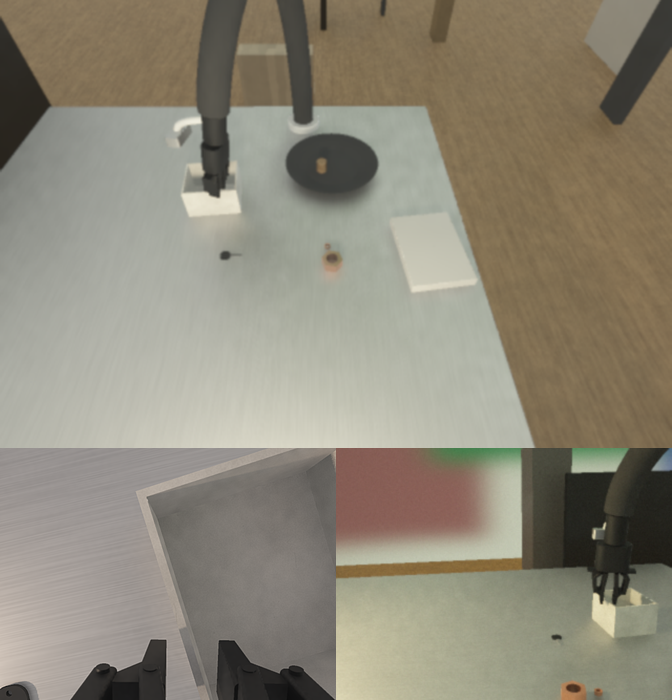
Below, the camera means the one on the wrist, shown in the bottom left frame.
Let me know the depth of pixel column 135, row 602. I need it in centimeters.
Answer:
20.6 cm.
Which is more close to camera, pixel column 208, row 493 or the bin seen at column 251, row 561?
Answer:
Pixel column 208, row 493.
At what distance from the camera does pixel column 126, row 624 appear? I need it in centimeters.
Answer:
20.7 cm.
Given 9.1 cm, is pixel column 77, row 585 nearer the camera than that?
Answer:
No.
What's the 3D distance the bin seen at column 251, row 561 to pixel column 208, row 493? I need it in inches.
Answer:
2.2 in.
